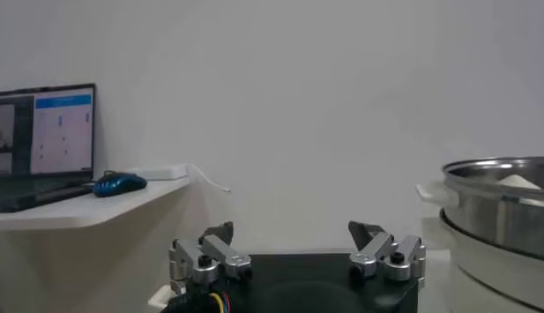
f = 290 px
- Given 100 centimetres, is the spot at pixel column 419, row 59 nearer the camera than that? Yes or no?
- Yes.
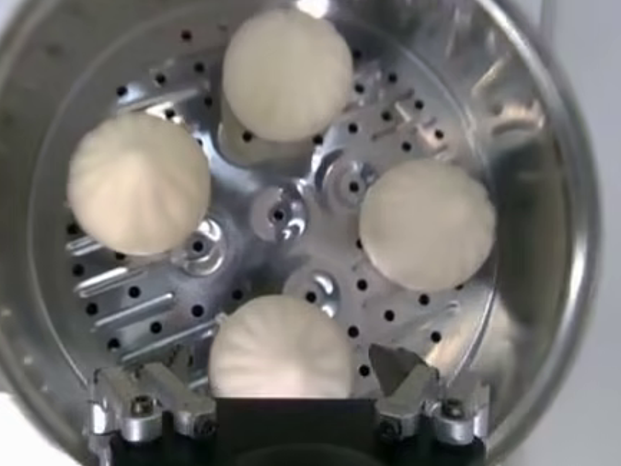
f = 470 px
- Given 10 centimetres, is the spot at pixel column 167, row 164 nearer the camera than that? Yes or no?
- No.
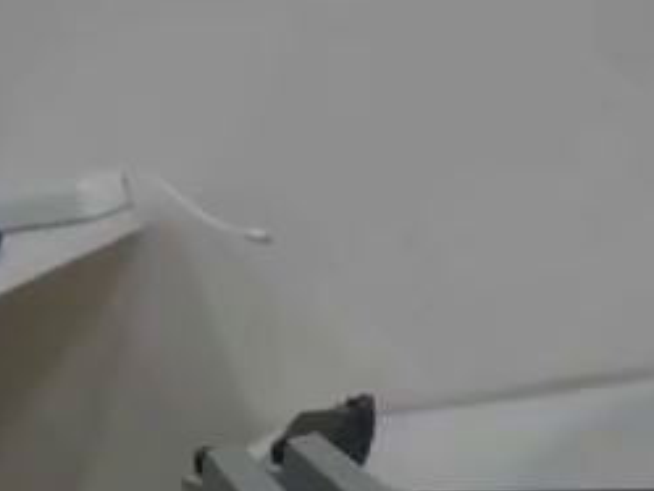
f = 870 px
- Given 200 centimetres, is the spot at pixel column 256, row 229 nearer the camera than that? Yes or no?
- Yes.
